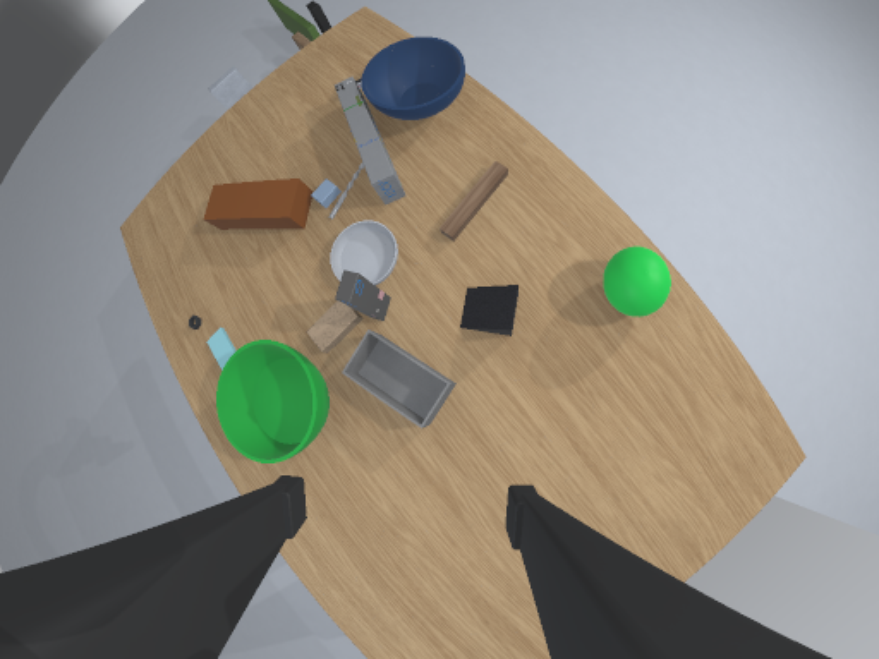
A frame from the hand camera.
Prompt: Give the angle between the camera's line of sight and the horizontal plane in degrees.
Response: 77

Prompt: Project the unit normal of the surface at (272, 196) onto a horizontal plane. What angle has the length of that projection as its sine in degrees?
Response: 0

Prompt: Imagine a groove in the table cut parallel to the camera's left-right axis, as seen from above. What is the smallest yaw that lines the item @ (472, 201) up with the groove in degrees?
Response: 51

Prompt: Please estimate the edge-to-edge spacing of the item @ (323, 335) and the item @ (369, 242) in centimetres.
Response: 1.3

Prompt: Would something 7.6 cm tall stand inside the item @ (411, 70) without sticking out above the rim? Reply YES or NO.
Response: NO

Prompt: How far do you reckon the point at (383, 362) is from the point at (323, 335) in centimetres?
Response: 7.0

